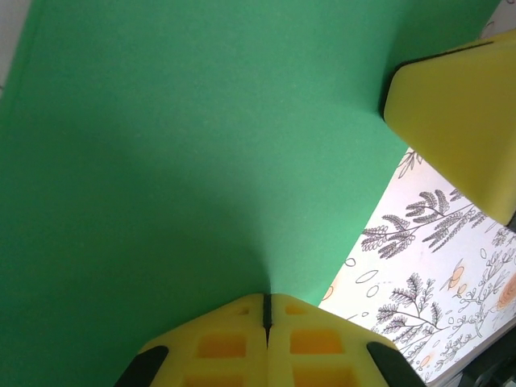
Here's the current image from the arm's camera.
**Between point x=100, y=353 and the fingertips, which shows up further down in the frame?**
point x=100, y=353

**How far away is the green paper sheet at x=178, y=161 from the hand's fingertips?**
54 mm

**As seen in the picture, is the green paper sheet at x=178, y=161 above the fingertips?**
yes

